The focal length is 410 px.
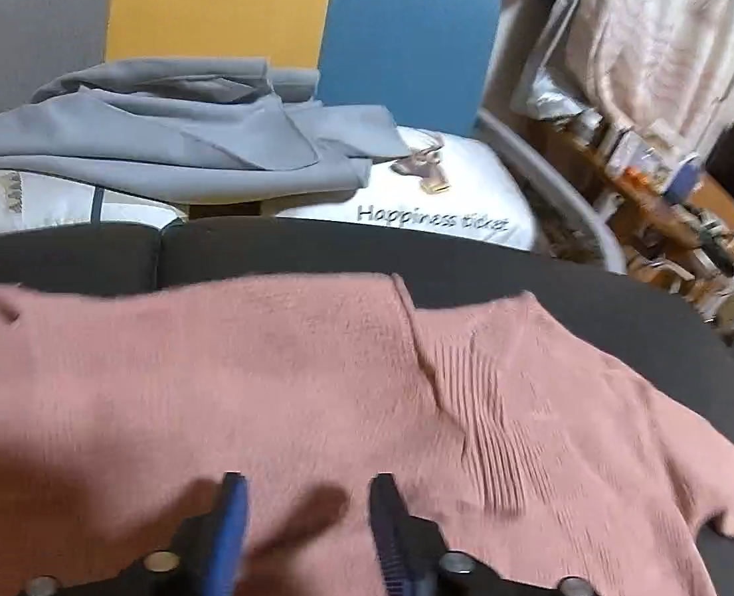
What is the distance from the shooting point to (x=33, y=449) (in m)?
0.10

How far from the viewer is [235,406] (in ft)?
0.48

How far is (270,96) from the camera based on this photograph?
0.61 metres

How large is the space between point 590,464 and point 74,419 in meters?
0.28

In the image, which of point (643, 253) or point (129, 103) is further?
point (643, 253)

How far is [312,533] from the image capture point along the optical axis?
12.9 centimetres

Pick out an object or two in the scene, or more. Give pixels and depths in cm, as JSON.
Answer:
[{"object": "dark sofa seat", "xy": [200, 249], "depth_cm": 25.2}, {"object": "grey garment", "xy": [175, 135], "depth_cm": 46.8}, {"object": "white cushion", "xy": [447, 208], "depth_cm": 62.1}, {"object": "pink knitted sweater", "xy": [186, 387], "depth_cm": 14.1}]

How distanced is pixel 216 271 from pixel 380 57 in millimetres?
652

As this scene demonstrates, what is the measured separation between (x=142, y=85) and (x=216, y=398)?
1.909 feet

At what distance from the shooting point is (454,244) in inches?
13.93

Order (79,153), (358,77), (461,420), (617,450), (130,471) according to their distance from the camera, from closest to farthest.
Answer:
(130,471), (461,420), (617,450), (79,153), (358,77)

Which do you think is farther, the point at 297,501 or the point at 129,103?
the point at 129,103

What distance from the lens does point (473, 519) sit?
6.38 inches

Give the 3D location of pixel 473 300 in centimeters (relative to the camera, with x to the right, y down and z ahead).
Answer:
(8.0, 0.0, 30.3)

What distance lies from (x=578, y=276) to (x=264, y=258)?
33.8 cm

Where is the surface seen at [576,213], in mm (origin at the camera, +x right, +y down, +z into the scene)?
(368, -161, 643)

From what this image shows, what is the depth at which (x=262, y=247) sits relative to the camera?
0.887ft

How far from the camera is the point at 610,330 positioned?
360mm
